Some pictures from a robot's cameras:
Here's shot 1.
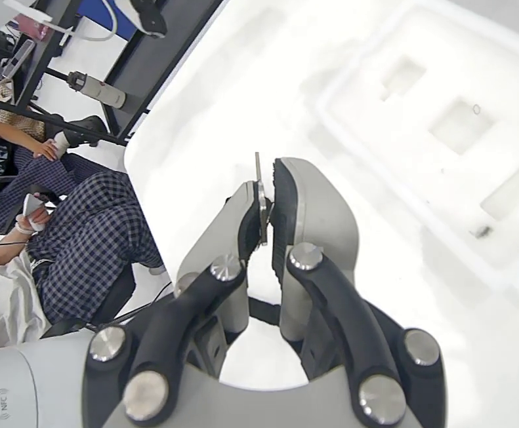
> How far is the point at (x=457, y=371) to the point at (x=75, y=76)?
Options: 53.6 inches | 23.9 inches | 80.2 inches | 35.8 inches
53.6 inches
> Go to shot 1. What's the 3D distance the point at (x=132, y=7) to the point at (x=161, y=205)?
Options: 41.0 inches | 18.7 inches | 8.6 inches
18.7 inches
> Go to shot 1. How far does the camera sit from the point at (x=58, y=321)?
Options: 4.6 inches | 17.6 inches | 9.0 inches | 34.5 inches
34.5 inches
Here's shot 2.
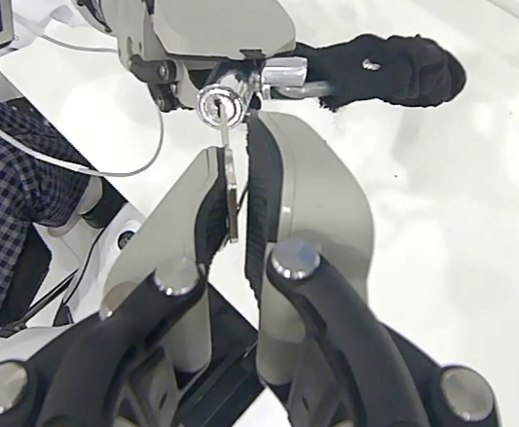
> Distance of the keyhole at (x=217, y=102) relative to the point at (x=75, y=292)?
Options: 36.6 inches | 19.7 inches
36.6 inches
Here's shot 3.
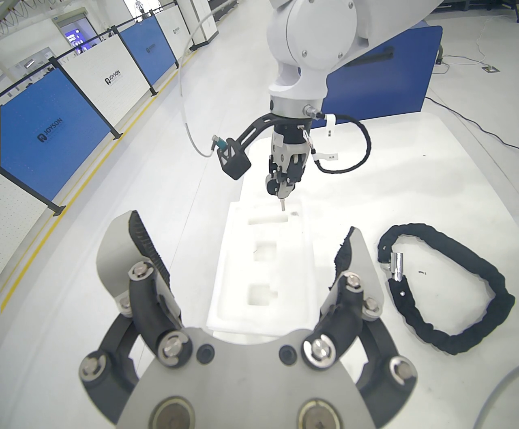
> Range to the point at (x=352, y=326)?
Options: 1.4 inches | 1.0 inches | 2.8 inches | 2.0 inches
2.8 inches
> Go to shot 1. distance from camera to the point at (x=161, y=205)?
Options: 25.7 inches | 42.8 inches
25.7 inches
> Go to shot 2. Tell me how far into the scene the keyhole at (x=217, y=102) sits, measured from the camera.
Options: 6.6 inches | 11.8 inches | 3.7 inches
6.6 inches
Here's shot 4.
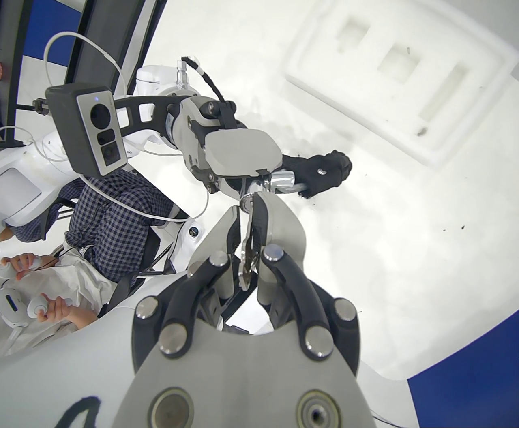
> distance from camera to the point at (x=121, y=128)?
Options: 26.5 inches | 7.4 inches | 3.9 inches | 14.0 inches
7.4 inches
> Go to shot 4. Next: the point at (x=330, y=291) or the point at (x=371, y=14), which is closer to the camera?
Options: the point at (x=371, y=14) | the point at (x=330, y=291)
the point at (x=371, y=14)
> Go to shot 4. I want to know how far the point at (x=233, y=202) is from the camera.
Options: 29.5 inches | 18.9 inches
18.9 inches
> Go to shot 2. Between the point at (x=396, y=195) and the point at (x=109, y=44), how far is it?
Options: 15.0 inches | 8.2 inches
15.0 inches
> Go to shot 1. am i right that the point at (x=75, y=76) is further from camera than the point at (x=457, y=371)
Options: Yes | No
Yes
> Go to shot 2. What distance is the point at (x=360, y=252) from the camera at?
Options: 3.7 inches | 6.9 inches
3.7 inches
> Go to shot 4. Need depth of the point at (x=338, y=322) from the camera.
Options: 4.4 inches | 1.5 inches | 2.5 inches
2.5 inches
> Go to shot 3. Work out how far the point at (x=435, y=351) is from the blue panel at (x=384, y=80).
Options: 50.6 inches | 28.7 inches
28.7 inches
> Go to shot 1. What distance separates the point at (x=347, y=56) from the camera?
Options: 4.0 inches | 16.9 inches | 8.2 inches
16.9 inches
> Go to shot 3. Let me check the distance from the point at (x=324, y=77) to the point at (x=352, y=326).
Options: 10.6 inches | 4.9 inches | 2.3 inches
10.6 inches
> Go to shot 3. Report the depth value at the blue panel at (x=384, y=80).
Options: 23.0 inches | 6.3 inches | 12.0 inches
23.0 inches
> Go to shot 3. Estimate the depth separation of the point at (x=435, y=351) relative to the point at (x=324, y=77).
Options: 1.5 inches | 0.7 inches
1.5 inches
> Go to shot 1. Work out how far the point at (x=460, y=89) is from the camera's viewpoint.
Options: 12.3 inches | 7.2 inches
12.3 inches
